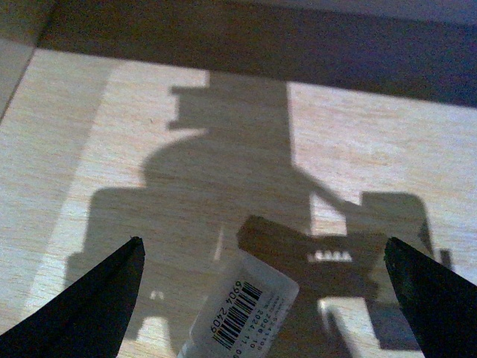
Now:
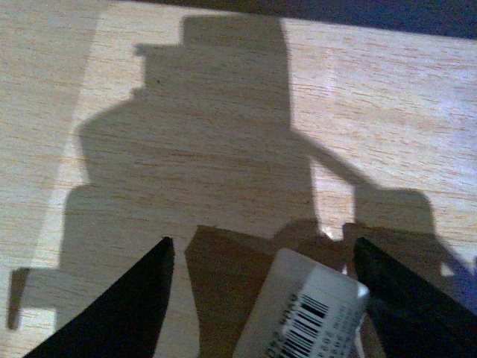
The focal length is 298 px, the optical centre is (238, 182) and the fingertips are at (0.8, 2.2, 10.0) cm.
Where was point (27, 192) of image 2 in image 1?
[45, 202]
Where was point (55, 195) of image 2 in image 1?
[66, 204]
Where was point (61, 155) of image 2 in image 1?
[74, 174]
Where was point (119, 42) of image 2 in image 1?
[125, 91]
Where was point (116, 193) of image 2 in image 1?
[112, 205]
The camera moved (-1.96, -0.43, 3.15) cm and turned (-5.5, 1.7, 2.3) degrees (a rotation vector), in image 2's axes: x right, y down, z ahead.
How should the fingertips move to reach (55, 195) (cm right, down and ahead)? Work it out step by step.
Match in image 1: (66, 204)
Lens distortion: small
Without the rotation = (66, 204) rotated by (5.5, -1.7, -2.3) degrees = (55, 183)
Disparity in y = 183 - 195 = -12 px
Pixels from centre = 183 - 182 = 1 px
Depth = (focal length * move down - pixels from centre * move ahead) / disparity = (298 * (-0.43) - 1 * 3.15) / (-12) = (-128.14 - 3.15) / (-12) = -131.29 / (-12) = 10.9 cm
Right of the camera = (x - centre x) * depth / focal length = (55 - 238) * 10.9 / 298 = -6.7 cm
Down from the camera = (y - centre y) * depth / focal length = (195 - 182) * 10.9 / 298 = 0.5 cm
From the fingertips = (right, down, depth) - fingertips = (-6.7, 0.5, 10.9) - (0.8, 2.2, 10.0) = (-7.5, -1.7, 0.9) cm
Is that point where the fingertips would close? no
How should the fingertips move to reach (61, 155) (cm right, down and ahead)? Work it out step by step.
Match in image 1: (74, 174)
Lens distortion: small
Without the rotation = (74, 174) rotated by (5.5, -1.7, -2.3) degrees = (60, 152)
Disparity in y = 152 - 155 = -3 px, too small to triangulate
Estimated depth ≈ 11.7 cm
Right of the camera = (x - centre x) * depth / focal length = (61 - 238) * 11.7 / 298 = -6.9 cm
Down from the camera = (y - centre y) * depth / focal length = (155 - 182) * 11.7 / 298 = -1.1 cm
From the fingertips = (right, down, depth) - fingertips = (-6.9, -1.1, 11.7) - (0.8, 2.2, 10.0) = (-7.7, -3.3, 1.7) cm
Is that point where the fingertips would close? no
